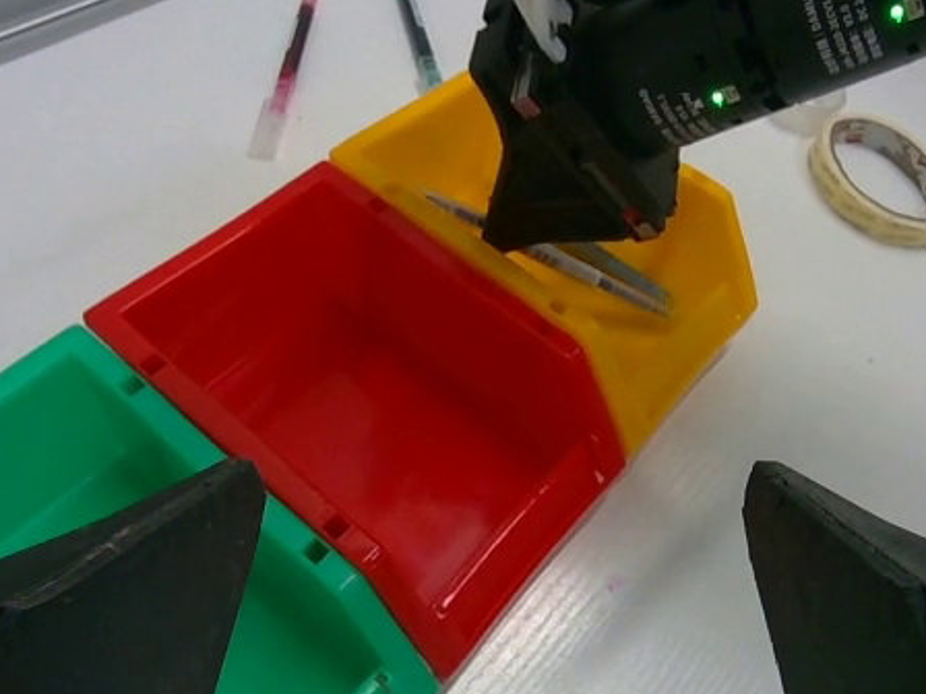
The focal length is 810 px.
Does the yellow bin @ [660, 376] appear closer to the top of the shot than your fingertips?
Yes.
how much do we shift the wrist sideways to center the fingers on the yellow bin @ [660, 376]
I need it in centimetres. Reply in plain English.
Best guess: 6.3cm right.
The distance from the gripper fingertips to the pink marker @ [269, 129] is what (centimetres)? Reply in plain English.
It's 37.0cm.
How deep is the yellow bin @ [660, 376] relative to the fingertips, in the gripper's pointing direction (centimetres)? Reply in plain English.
Around 14.7cm forward.
